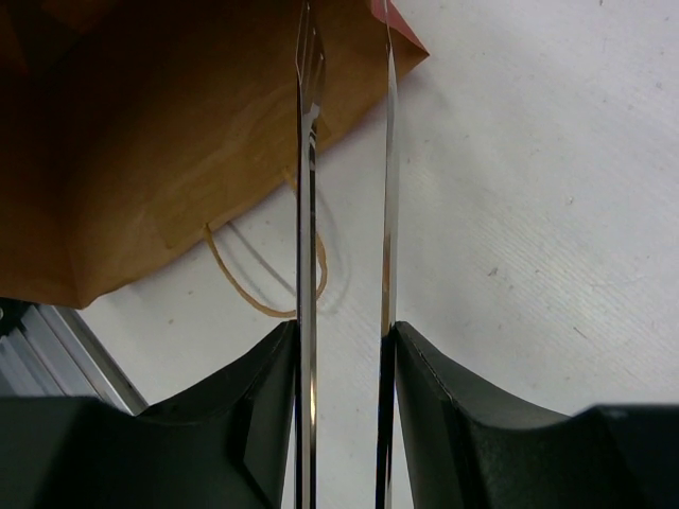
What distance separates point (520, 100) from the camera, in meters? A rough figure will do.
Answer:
~0.27 m.
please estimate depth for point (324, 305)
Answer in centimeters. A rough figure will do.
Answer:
~31 cm.
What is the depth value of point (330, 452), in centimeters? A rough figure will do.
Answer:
~30 cm.
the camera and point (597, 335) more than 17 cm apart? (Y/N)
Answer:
Y.
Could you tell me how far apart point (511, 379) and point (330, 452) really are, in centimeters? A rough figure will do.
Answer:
~14 cm.
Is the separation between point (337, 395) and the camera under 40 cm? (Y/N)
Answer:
Y.
